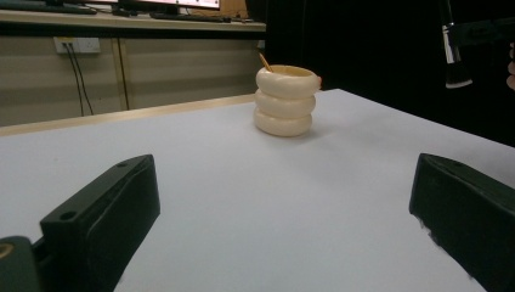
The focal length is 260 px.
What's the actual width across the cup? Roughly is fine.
10 cm

